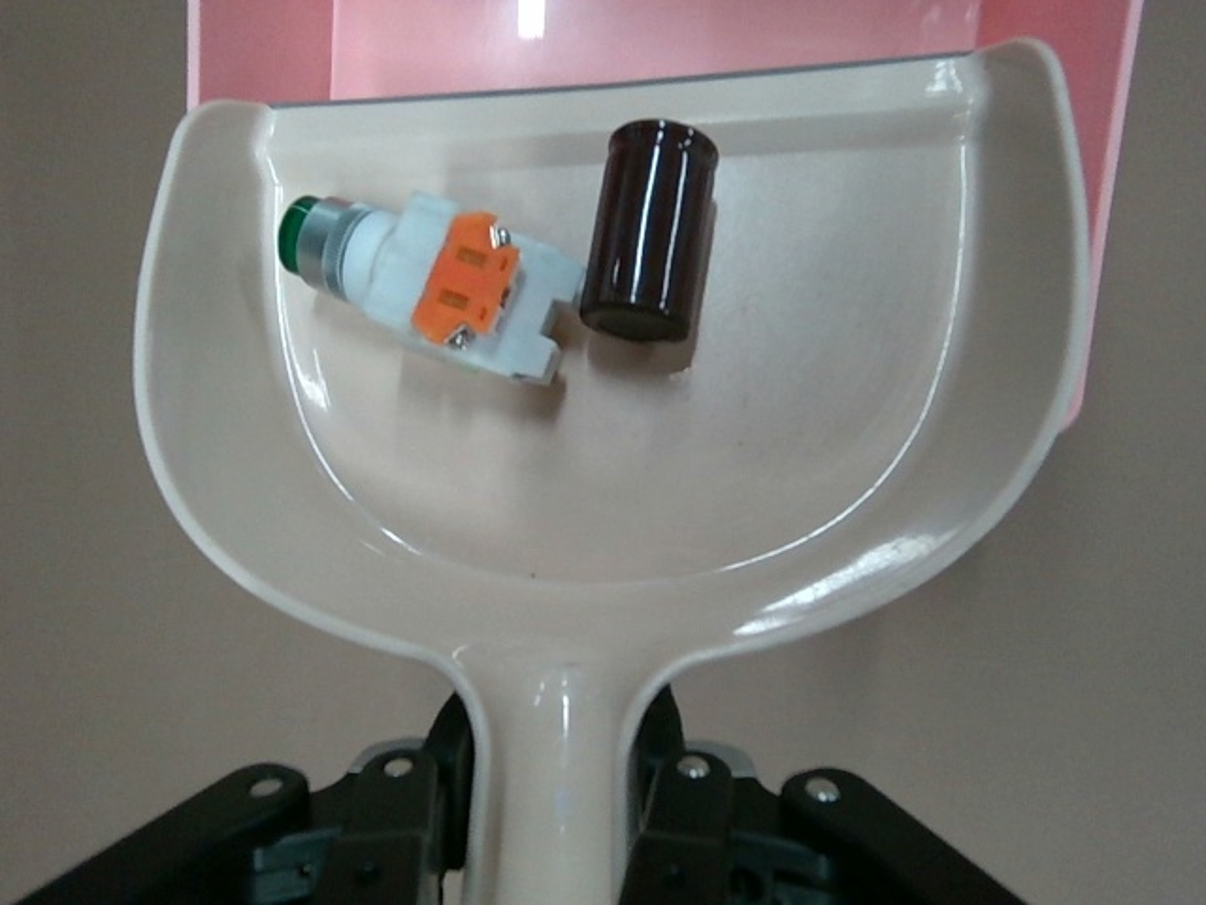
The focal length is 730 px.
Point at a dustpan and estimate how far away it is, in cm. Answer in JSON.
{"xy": [754, 491], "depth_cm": 19.4}
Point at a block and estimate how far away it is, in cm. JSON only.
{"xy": [651, 230], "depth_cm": 18.5}
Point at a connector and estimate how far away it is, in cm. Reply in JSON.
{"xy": [424, 283], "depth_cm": 19.2}
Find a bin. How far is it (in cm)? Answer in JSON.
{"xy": [434, 42], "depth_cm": 33.8}
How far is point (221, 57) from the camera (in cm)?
26.7
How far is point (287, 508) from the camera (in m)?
0.177
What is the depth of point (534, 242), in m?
0.195
